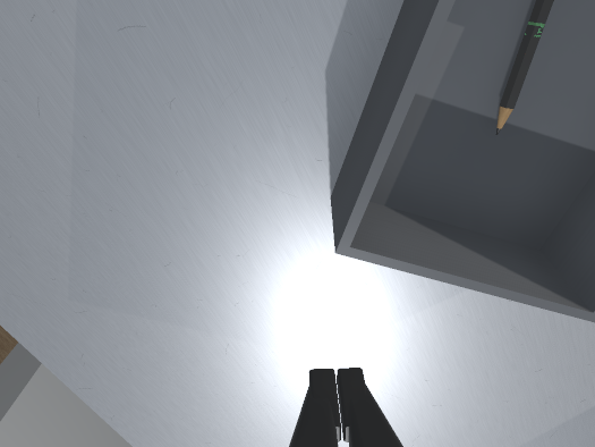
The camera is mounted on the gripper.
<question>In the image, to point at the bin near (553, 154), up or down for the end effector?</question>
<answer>up</answer>
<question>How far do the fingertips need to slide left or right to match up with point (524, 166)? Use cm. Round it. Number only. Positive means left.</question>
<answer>-14</answer>
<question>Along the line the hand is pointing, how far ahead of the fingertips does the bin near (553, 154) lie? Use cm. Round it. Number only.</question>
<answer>16</answer>
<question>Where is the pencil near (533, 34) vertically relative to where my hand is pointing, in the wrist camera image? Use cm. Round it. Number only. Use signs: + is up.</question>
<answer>9</answer>
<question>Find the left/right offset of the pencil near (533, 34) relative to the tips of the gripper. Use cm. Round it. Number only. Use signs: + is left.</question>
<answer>-12</answer>
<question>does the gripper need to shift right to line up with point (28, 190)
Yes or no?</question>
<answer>No.</answer>
